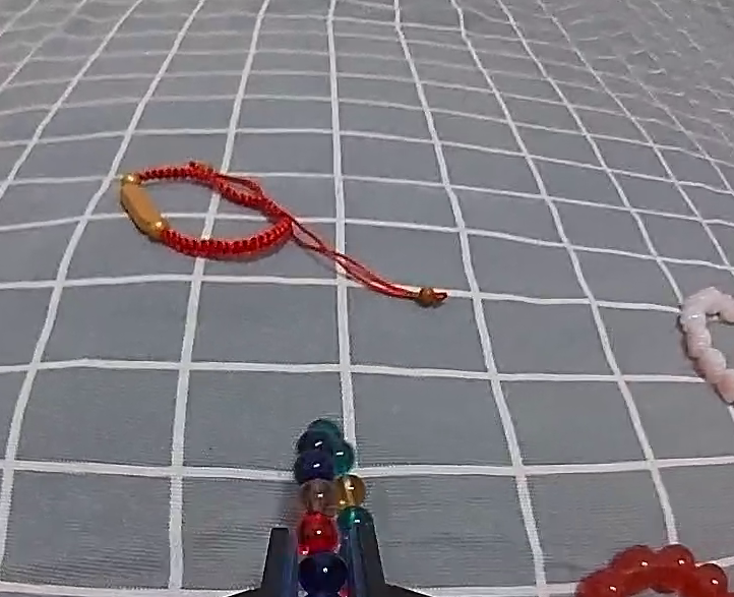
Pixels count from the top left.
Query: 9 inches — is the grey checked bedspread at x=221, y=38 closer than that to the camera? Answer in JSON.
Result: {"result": false}
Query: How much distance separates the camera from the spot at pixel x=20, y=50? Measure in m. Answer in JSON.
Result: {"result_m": 0.360}
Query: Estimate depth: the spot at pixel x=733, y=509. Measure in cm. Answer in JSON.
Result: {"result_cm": 17.9}
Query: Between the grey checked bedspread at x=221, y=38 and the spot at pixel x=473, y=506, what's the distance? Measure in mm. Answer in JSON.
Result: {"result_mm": 343}
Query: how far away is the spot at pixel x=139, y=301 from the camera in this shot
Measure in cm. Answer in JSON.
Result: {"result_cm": 20.3}
